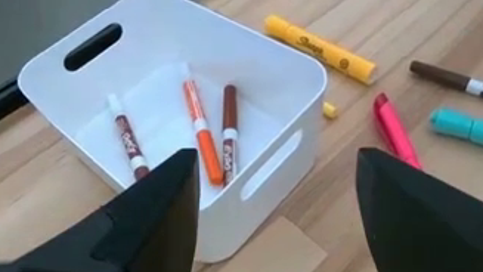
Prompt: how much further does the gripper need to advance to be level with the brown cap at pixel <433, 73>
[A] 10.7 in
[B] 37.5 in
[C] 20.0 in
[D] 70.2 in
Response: A

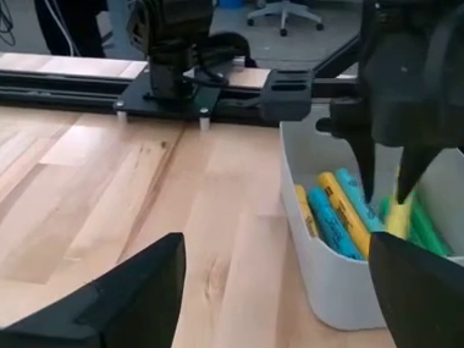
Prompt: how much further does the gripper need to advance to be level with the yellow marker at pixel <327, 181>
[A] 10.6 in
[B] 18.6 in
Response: A

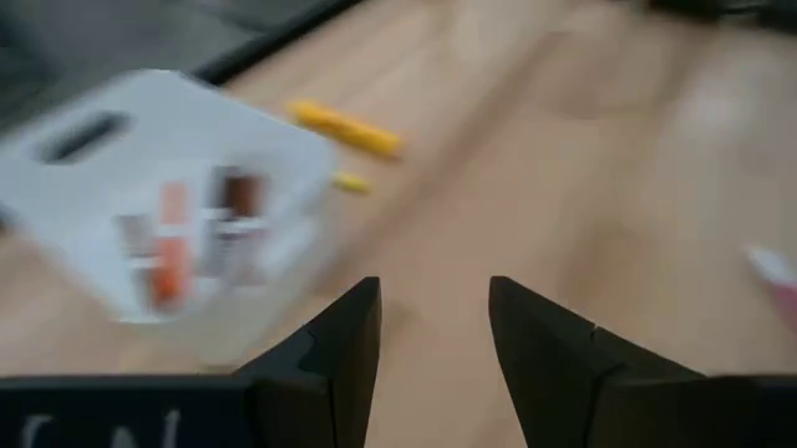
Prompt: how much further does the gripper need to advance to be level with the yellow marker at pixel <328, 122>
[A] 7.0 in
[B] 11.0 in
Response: B

